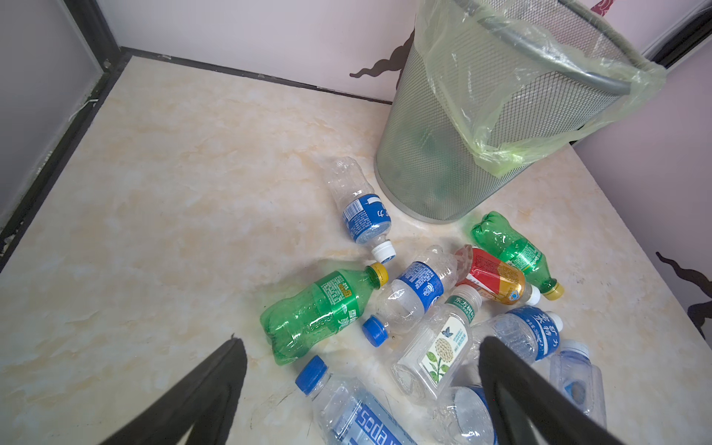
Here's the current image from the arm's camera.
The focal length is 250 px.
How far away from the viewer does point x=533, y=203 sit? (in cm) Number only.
56.2
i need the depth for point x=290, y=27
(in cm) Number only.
48.4
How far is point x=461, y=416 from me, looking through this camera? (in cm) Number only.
26.5
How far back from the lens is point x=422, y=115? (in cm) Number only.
32.0
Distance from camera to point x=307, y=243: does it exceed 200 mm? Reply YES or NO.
YES
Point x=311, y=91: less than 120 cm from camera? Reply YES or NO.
YES
